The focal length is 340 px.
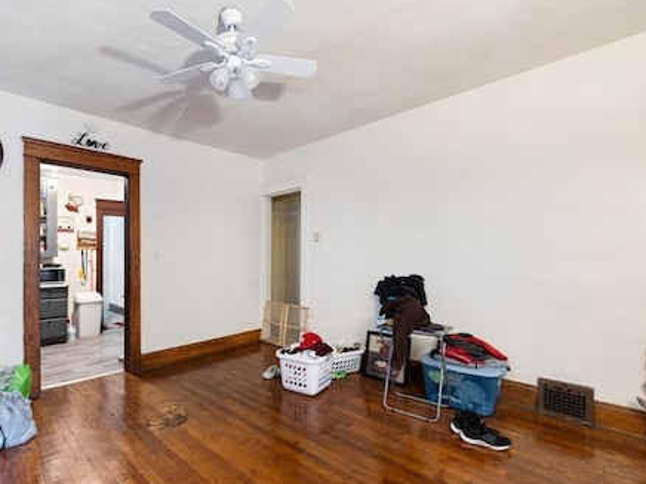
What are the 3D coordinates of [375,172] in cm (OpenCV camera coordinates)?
(51, -72, 377)

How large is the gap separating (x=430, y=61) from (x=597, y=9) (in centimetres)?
90

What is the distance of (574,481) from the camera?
1969 mm

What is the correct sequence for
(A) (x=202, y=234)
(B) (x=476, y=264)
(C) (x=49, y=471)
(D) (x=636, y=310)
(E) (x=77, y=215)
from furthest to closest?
(E) (x=77, y=215) → (A) (x=202, y=234) → (B) (x=476, y=264) → (D) (x=636, y=310) → (C) (x=49, y=471)

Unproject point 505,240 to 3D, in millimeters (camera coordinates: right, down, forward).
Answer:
(1448, 4, 3006)

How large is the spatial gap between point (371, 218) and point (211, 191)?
2006 millimetres

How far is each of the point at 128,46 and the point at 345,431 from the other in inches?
117

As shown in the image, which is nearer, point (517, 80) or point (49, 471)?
point (49, 471)

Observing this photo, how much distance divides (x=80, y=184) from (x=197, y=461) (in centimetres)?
531

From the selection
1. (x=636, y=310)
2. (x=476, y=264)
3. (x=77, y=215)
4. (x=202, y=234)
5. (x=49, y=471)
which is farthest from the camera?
(x=77, y=215)

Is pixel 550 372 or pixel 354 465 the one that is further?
pixel 550 372

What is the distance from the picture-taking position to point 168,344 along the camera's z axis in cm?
366

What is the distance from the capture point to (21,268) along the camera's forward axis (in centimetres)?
263

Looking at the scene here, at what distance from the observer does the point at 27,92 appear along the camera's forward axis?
2.65 m

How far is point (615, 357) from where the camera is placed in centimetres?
257

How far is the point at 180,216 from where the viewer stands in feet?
12.7

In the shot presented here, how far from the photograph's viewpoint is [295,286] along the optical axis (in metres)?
4.78

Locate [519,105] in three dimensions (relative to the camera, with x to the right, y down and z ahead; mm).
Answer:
(1497, -1056, 2967)

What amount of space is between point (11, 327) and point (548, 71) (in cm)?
474

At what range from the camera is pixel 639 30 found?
2.52 m

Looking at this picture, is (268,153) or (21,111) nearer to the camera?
(21,111)

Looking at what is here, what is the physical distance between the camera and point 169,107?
10.0ft

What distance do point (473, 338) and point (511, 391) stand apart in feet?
1.62
